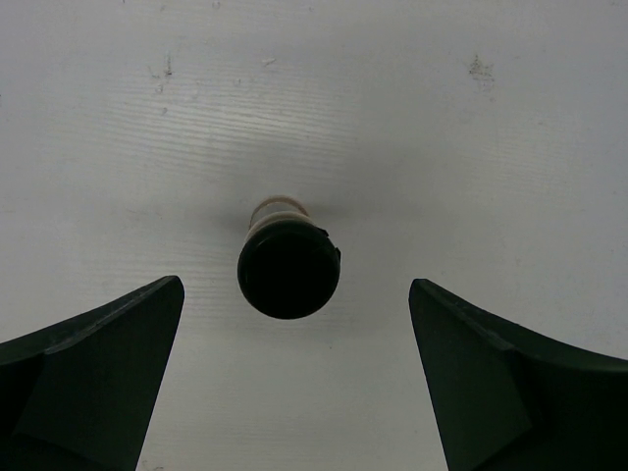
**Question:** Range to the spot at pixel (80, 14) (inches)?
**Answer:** 8.3 in.

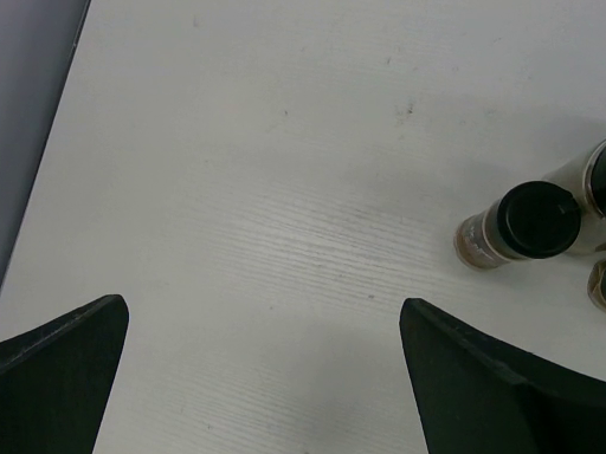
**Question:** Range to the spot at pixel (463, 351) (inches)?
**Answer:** 4.0 in.

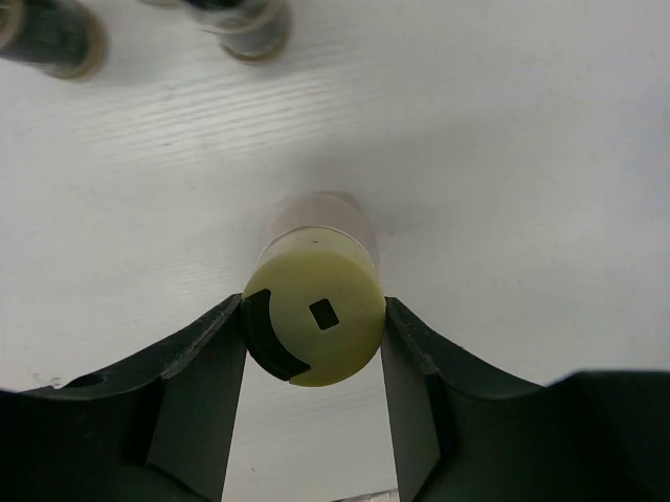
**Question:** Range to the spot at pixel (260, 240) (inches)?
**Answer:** 9.6 in.

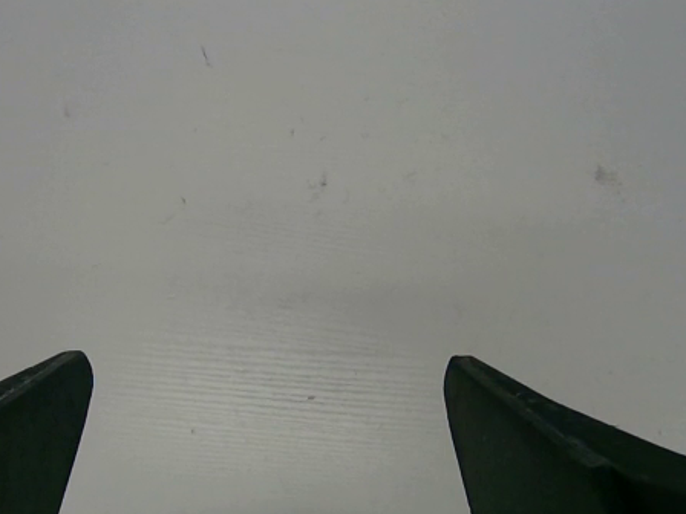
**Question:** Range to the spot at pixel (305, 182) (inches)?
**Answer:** 16.2 in.

